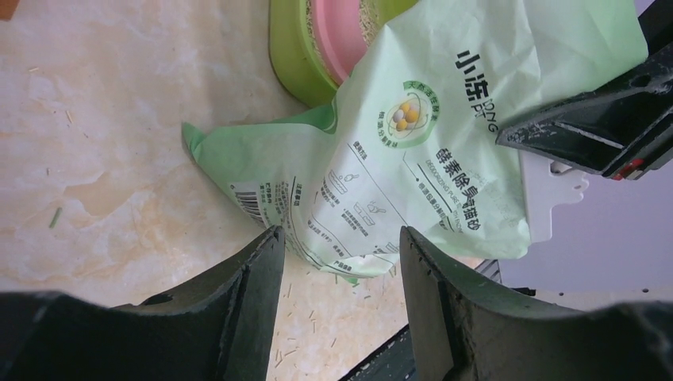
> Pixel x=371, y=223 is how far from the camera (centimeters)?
27.1cm.
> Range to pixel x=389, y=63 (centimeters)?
21.7cm.
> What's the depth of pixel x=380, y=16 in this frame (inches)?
14.2in.
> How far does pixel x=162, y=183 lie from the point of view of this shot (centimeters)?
28.1cm.
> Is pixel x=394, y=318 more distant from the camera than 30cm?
Yes.
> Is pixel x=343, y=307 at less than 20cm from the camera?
No.
